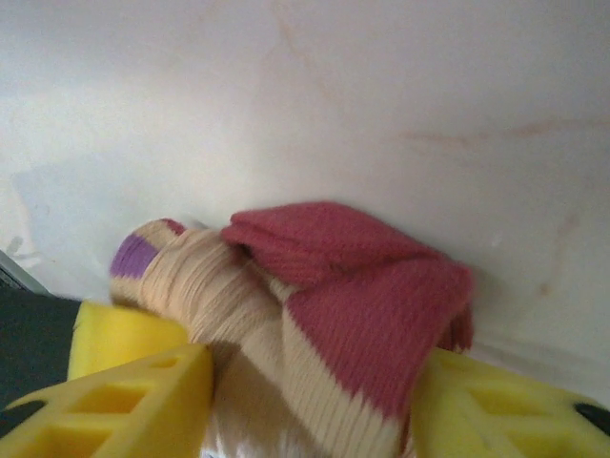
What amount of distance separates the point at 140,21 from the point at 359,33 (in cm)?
7.5

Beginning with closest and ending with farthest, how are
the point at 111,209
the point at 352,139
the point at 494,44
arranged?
the point at 494,44
the point at 352,139
the point at 111,209

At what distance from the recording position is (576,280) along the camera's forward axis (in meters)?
0.075

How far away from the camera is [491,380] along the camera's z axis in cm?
7.2

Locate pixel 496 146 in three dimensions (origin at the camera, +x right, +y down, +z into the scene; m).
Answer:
(0.038, -0.016, 0.073)

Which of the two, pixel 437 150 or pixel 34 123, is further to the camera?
pixel 34 123

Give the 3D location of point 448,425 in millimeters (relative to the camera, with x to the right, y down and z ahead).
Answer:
(26, 36, 67)

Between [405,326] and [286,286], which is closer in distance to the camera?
[405,326]

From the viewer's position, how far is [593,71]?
0.060 meters

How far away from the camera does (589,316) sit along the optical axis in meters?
0.077

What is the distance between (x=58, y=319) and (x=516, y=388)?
4.30 inches

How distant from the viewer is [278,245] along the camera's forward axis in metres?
0.098

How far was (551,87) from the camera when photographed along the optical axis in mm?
64

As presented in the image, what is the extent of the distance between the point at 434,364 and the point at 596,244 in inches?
1.53

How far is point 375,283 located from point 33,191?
24.8 centimetres

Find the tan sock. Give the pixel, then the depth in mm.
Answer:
(317, 289), 88 mm

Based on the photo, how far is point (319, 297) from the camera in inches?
3.32

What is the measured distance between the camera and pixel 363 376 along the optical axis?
6.8 cm
